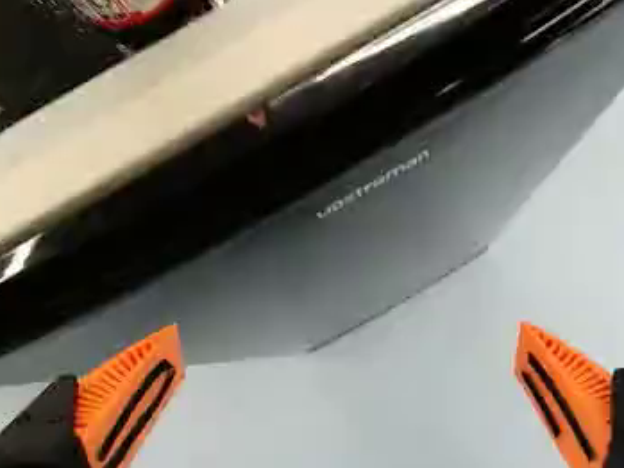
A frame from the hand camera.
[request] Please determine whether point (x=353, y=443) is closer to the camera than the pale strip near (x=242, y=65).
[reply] no
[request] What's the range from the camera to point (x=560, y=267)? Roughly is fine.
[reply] Roughly 90 cm.
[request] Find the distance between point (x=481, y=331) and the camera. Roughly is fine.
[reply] Maybe 89 cm.
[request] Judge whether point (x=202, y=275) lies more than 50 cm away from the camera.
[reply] no
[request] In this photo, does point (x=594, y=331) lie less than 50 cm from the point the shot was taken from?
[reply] no
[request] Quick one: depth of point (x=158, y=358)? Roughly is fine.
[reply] Looks like 17 cm.
